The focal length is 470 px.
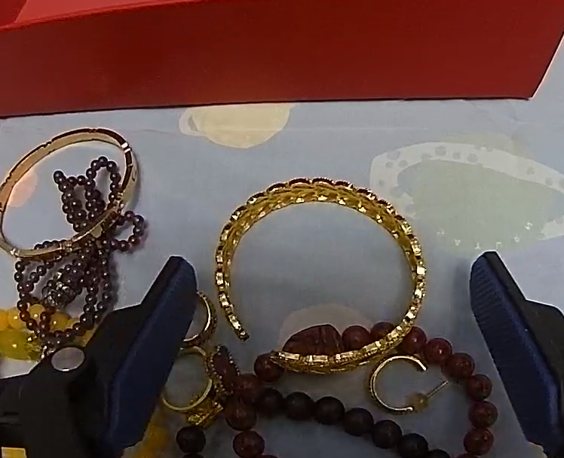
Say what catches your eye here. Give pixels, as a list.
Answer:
- gold bangle (325,265)

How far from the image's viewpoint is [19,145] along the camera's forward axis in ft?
0.55

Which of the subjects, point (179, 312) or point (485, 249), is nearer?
point (179, 312)

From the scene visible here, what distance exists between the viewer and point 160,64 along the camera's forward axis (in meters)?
0.14

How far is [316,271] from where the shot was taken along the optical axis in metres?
0.14

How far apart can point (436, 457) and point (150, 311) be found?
0.08 meters

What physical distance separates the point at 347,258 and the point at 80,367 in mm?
82

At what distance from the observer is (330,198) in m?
0.14

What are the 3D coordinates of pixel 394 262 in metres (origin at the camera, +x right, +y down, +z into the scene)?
(0.032, 0.010, 0.133)

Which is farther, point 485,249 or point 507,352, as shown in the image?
point 485,249

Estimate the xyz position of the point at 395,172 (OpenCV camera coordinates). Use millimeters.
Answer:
(36, -17, 143)

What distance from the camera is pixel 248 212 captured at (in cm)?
13.9

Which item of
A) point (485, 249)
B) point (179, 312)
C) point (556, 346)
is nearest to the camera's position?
point (556, 346)

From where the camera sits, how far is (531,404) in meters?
0.07

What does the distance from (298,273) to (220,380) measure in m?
0.04

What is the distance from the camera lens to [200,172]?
0.499ft

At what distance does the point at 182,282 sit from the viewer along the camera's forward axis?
0.362ft
